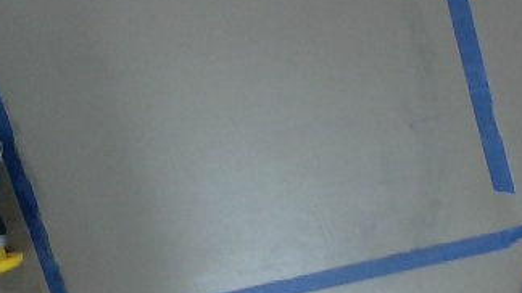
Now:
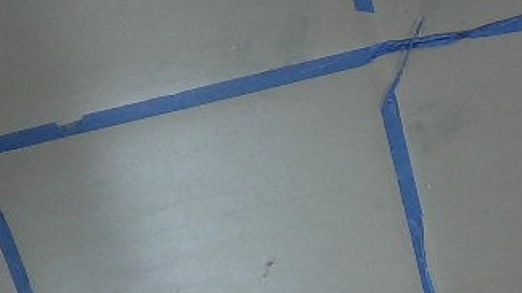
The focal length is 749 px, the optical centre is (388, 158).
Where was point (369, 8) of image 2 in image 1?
[509, 189]
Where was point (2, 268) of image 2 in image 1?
out of view
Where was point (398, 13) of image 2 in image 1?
out of view
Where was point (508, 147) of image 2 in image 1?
out of view
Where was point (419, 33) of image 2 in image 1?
out of view
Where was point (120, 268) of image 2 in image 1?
out of view
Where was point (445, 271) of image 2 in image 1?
out of view
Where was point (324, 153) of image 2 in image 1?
out of view
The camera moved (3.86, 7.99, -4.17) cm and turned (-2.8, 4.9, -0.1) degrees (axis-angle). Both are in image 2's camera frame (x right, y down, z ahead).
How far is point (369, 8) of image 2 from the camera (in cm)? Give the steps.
Same point in image 1: (509, 189)
Lens distortion: small
Corrected for the turn = (509, 189) rotated by (2.8, -4.9, 0.1) degrees = (444, 152)
Disparity in y = 152 - 8 = 144 px
Pixels from centre = 152 - 158 = -6 px
Depth = (focal length · move down - pixels from centre · move ahead) / disparity = (749 · 7.99 - (-6) · (-4.17)) / 144 = (5984.51 - 25.02) / 144 = 5959.49 / 144 = 41.4 cm
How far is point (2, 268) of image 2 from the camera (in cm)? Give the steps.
Same point in image 1: out of view, so can't triangulate
Estimated depth ≈ 45.2 cm
